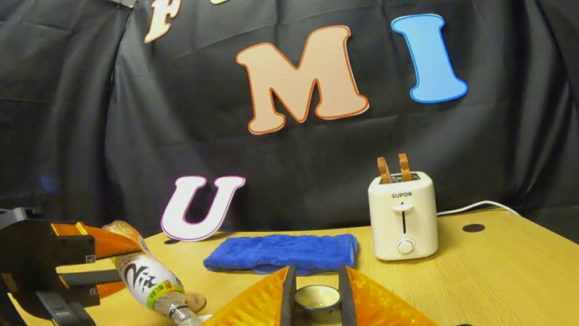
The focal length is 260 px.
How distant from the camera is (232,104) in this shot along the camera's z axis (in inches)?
33.83

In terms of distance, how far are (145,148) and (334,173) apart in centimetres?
81.6

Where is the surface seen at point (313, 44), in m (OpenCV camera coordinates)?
(0.066, -0.423, 0.736)

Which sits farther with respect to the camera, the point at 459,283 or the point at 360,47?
the point at 360,47

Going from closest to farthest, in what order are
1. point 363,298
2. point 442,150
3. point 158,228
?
point 363,298
point 442,150
point 158,228

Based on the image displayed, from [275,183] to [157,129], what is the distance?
58.9cm

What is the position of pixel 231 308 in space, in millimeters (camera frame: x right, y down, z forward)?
(-29, 76, 100)

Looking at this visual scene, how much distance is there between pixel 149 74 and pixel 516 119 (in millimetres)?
1430

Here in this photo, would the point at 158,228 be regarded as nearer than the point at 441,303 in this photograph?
No

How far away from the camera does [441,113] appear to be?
0.62 metres

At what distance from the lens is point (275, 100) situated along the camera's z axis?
809 millimetres

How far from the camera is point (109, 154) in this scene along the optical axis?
105.6 centimetres

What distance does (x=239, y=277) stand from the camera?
0.49m

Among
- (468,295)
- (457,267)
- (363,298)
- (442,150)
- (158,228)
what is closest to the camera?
(363,298)

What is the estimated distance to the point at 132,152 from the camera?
1032 millimetres

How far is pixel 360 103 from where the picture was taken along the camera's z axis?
2.291 feet

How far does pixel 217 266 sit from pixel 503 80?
3.076 feet

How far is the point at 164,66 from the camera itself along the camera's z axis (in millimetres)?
986

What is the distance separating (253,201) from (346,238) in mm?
412

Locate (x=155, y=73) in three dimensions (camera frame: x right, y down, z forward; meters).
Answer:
(-0.626, -0.451, 1.007)

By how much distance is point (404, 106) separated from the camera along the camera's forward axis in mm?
656

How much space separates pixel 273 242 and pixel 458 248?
0.42 meters

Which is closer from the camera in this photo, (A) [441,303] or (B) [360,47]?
(A) [441,303]
